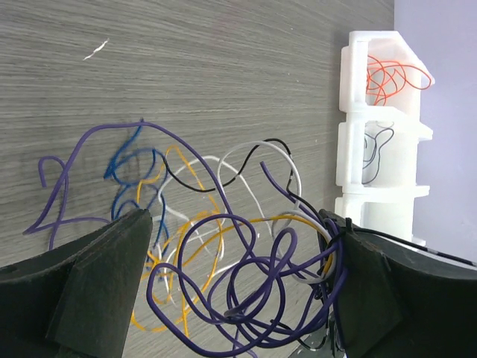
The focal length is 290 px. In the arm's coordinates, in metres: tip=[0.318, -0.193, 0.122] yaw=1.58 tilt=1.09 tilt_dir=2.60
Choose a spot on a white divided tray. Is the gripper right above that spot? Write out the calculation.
White divided tray: pixel (381, 190)
Where the gripper would land: (133, 202)
Gap right in the image ≈ 0.352 m
Gap up in the image ≈ -0.002 m
Image right, in the arm's axes = (cos(yaw), sin(yaw)) = (cos(1.58), sin(1.58)) = (-0.009, 1.000)
Image up, in the arm's axes = (-sin(yaw), cos(yaw)) = (-1.000, -0.009)
Move = gap right · image right + gap up · image up = 0.352 · (-0.009, 1.000) + (-0.002) · (-1.000, -0.009) = (-0.001, 0.352) m
Goal = tip + move = (0.318, -0.193) + (-0.001, 0.352) = (0.317, 0.159) m
Length of the move = √((-0.001)² + 0.352²) = 0.352 m
Lined up (within 0.02 m)? 0.352 ≥ 0.02, so no
